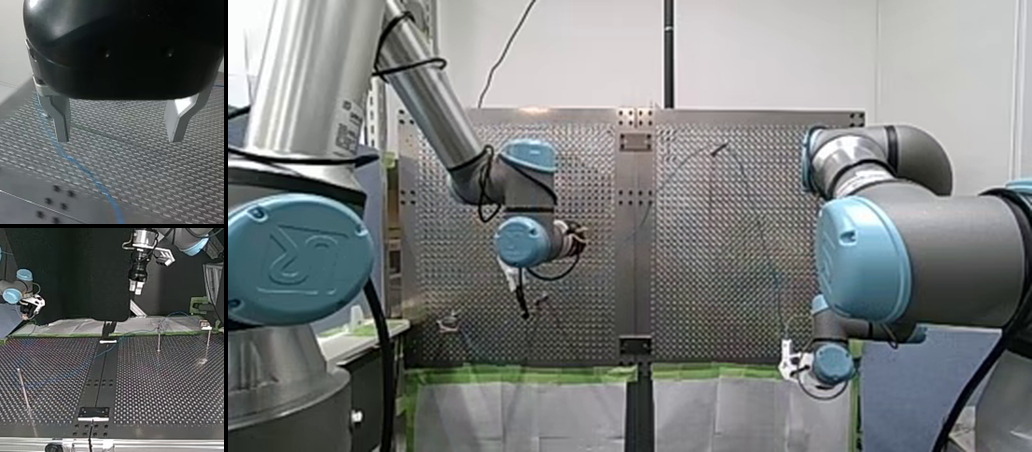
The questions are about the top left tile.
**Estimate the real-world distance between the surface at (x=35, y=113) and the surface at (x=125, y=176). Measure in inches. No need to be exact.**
11

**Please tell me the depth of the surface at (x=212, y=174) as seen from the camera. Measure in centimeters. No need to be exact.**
61

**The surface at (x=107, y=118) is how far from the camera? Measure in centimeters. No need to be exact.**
72

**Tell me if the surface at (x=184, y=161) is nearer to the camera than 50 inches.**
yes

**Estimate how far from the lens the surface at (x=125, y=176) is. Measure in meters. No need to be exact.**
0.58

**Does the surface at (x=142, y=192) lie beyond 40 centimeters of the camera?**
yes

